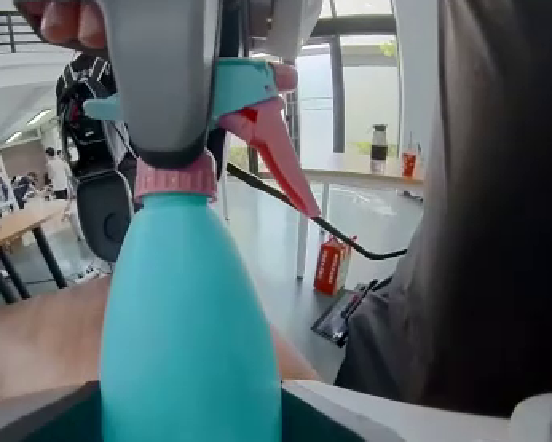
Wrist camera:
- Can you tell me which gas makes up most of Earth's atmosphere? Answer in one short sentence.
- Nitrogen makes up most of Earth's atmosphere.
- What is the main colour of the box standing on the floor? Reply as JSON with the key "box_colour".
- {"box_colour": "red"}
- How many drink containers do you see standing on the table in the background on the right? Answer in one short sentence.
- There are two drink containers on that table.
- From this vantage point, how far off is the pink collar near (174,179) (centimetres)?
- 9.2cm.
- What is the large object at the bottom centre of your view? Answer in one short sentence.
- It is a turquoise spray bottle.
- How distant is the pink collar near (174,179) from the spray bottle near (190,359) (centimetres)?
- 7.0cm.
